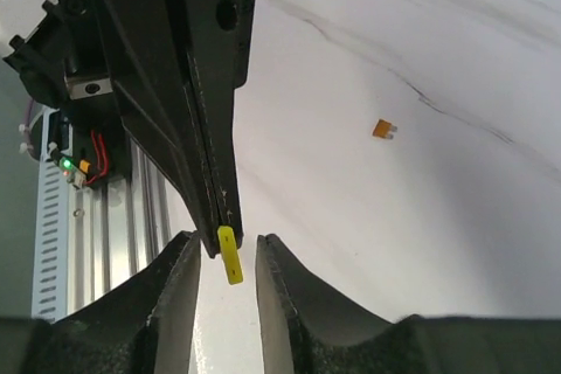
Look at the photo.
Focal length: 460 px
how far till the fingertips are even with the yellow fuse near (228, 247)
0.5 centimeters.
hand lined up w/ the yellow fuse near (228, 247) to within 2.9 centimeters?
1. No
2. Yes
2
